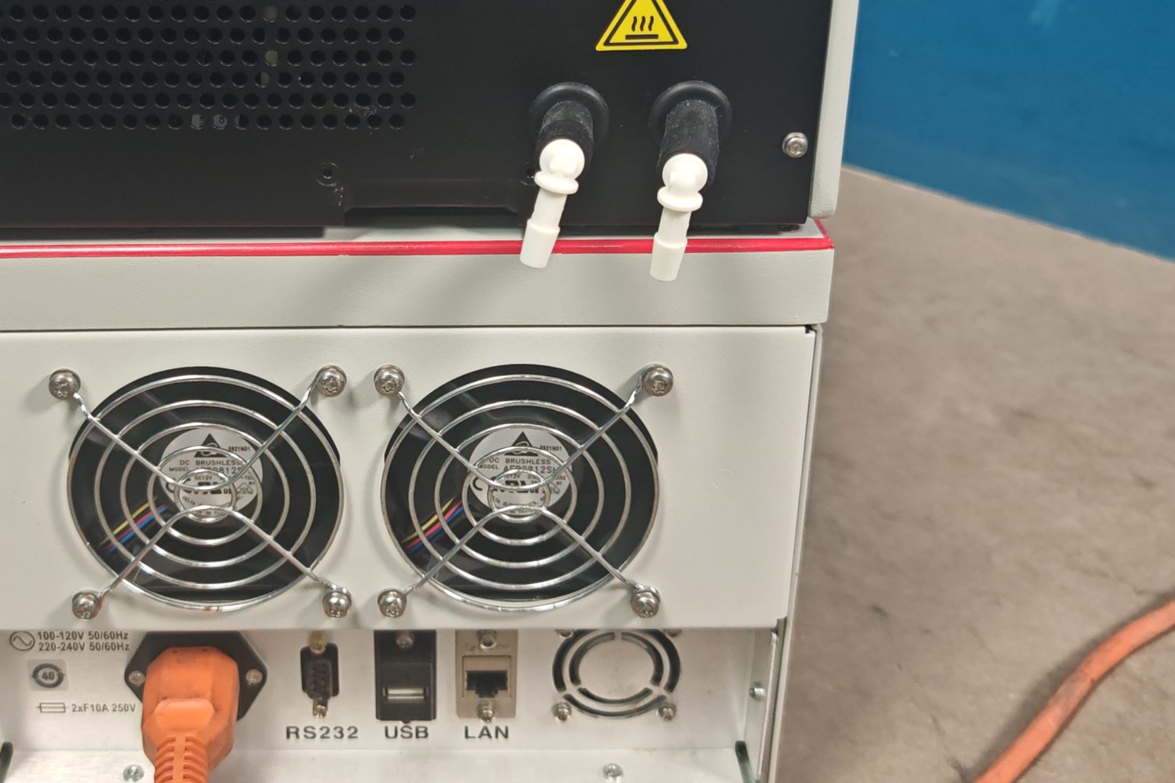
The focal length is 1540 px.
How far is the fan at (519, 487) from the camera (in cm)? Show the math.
Edges: (382, 487), (657, 487)
Physical size: about 7.7 cm
Apparent size = 657 - 382 = 275 px
Distance = focal length * physical size / apparent size = 1540 * 7.7 / 275 = 43.1 cm
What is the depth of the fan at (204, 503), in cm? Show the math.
Edges: (68, 488), (341, 488)
Physical size: about 7.8 cm
Apparent size = 341 - 68 = 273 px
Distance = focal length * physical size / apparent size = 1540 * 7.8 / 273 = 44.0 cm
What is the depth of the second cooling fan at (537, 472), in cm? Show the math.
Edges: (382, 486), (658, 486)
Physical size: about 7.8 cm
Apparent size = 658 - 382 = 276 px
Distance = focal length * physical size / apparent size = 1540 * 7.8 / 276 = 43.5 cm
